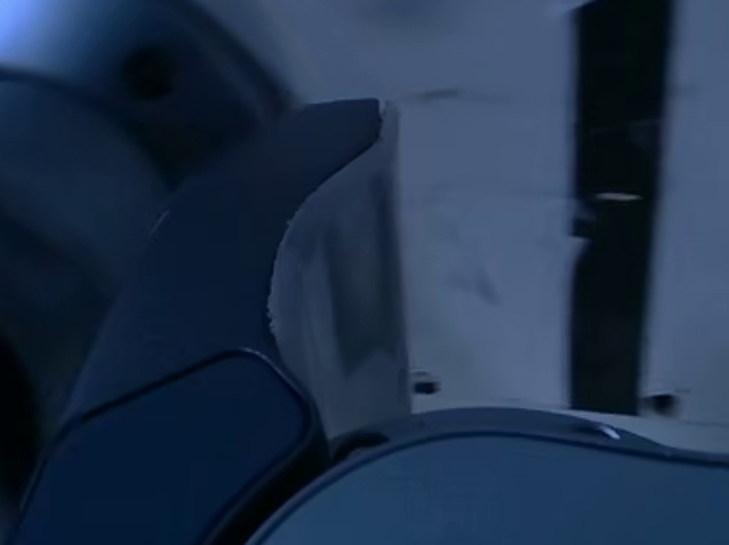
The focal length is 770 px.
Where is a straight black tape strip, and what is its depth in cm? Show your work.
Location: (624, 102)
Edge pixels: (576, 102), (666, 105)
Apparent size = √((666 − 576)² + (105 − 102)²) = 90 px
Actual size ≈ 1.9 cm
Depth = focal length × actual size / apparent size = 770 × 1.9 / 90 = 16.3 cm
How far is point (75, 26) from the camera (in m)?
0.17
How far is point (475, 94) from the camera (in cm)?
17.1
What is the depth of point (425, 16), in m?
0.16
